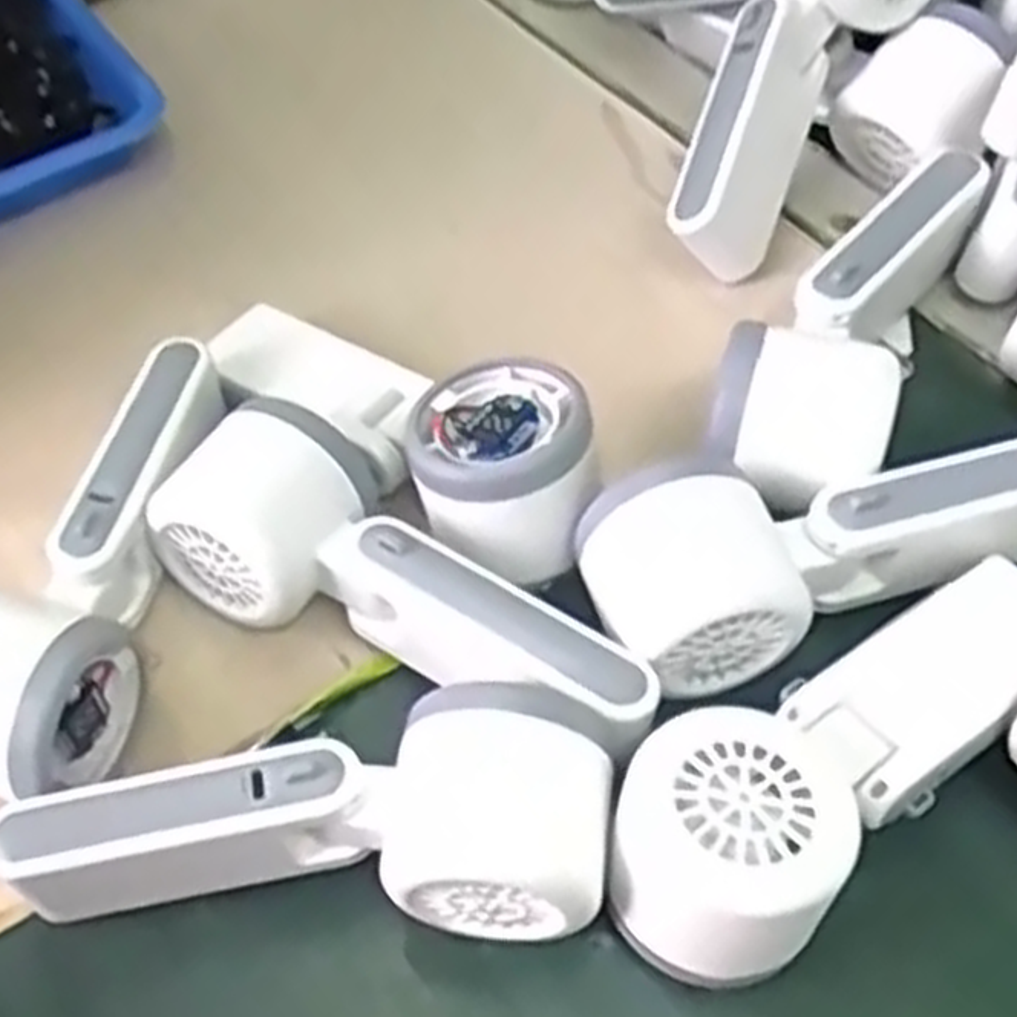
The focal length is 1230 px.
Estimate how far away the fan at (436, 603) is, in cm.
37.7
